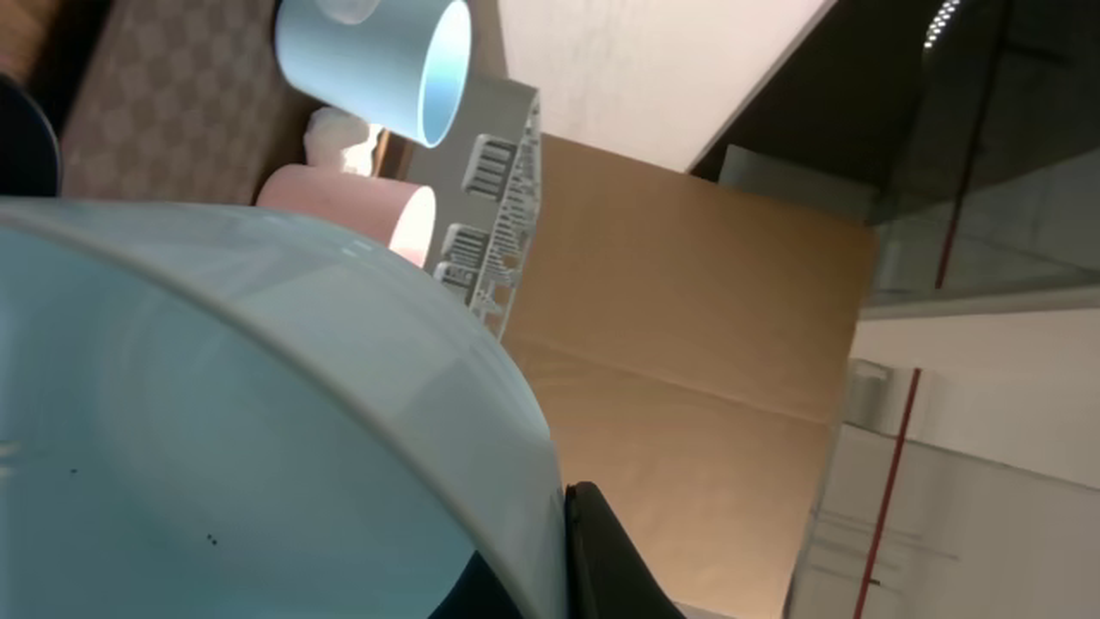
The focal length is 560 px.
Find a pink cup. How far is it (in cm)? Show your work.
Pixel: (380, 207)
Endpoints: (277, 171), (431, 229)
Apparent size = √((431 − 277)² + (229 − 171)²) = 165 px
Real size ≈ 9.4 cm
Depth = focal length × real size ÷ apparent size = 560 × 9.4 ÷ 165 = 31.9 cm
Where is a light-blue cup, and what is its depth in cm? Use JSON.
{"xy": [384, 66], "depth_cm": 26.9}
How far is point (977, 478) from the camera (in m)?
2.88
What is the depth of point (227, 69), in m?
0.26
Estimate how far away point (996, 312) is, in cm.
154.7
